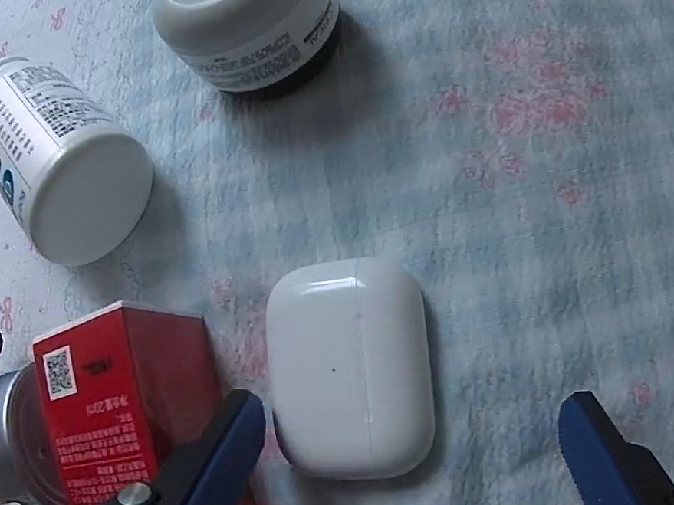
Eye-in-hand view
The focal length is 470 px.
The white earbud case at pixel <352, 370> has a width of 4.3 cm.
The range from the camera to the white earbud case at pixel <352, 370> is 11.8 cm.
